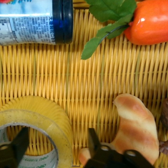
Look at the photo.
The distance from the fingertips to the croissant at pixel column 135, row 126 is 8.9 cm.
